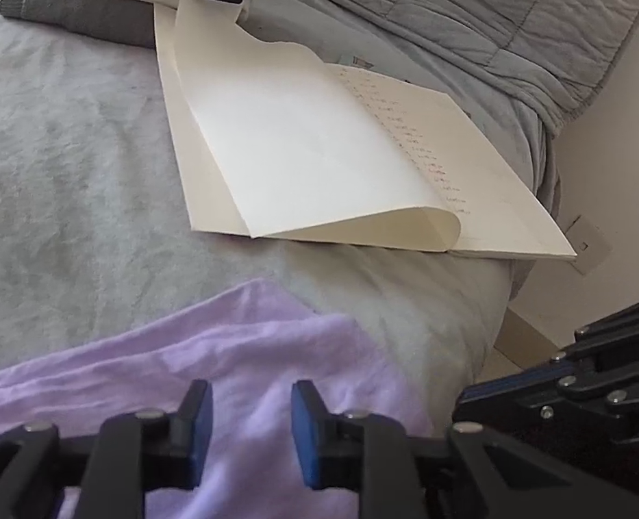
- Is the open notebook at (323,150) less than 200 mm from the camera?
= no
- What is the true 3D distance from the spot at (126,148) to the purple garment at (91,404)? Answer in mm. Number only.
= 156
- the depth at the spot at (507,192)? Answer in mm. Number only.
= 415
